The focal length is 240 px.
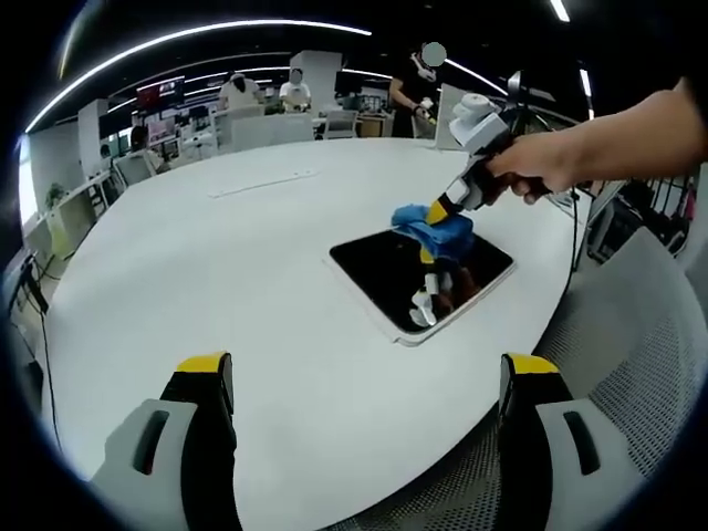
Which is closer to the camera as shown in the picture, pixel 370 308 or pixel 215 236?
pixel 370 308

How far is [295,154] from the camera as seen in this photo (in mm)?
857

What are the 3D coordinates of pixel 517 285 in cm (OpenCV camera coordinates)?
(21.9, 2.5, 28.5)

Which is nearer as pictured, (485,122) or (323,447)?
(323,447)

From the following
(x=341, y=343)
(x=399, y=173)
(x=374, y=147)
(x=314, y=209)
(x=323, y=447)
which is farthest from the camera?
(x=374, y=147)

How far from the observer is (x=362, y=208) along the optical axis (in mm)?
445

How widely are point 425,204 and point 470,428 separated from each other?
16.97 inches

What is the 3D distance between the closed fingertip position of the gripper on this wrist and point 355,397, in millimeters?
73

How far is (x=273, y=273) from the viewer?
11.29 inches

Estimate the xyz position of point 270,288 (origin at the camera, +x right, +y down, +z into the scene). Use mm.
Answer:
(-113, 24, 267)

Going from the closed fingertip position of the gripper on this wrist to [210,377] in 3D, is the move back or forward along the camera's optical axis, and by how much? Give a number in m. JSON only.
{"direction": "back", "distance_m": 0.055}

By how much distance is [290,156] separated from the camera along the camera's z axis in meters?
0.827

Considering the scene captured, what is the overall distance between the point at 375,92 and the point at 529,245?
15.406 feet

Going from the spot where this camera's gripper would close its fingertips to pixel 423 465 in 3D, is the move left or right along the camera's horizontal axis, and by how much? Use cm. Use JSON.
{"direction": "right", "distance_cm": 4.6}

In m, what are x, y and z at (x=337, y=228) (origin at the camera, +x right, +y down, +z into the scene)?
(-0.044, -0.066, 0.380)

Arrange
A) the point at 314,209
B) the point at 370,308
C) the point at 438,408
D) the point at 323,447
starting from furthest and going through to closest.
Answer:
the point at 314,209, the point at 370,308, the point at 438,408, the point at 323,447

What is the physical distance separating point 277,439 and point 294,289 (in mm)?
170

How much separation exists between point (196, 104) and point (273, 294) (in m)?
4.911

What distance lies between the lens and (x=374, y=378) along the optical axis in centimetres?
18.6

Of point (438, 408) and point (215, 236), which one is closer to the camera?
point (438, 408)

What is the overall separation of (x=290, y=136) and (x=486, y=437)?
4.515 feet

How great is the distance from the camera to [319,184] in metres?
0.558

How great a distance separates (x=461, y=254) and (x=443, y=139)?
3.443 ft

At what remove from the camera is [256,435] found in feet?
0.446

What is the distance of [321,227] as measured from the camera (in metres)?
0.383

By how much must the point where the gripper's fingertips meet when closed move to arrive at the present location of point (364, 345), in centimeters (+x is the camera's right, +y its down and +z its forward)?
(0.2, 2.2, 8.9)

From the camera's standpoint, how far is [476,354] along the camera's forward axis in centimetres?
20.4
